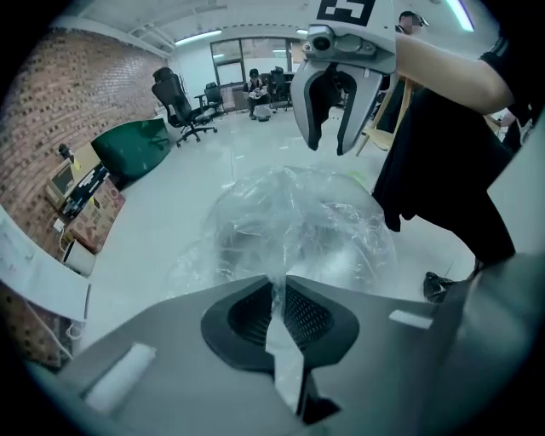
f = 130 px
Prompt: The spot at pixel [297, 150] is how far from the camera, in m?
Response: Around 1.047 m.

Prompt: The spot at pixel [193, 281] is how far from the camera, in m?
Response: Around 0.404 m.

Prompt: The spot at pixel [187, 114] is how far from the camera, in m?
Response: Around 1.255 m.

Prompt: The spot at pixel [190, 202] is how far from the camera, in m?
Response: Around 0.704 m.

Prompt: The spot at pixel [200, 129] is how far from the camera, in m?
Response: Around 1.676 m.

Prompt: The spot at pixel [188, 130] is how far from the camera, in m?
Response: Around 1.626 m.

